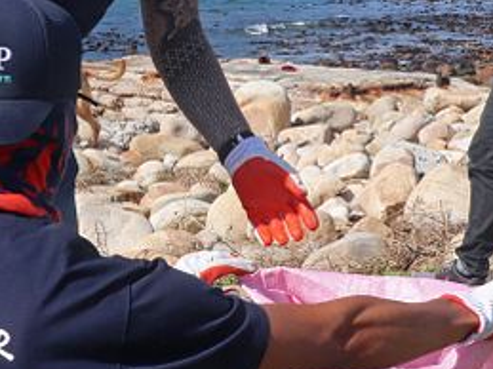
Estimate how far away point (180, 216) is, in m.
7.793
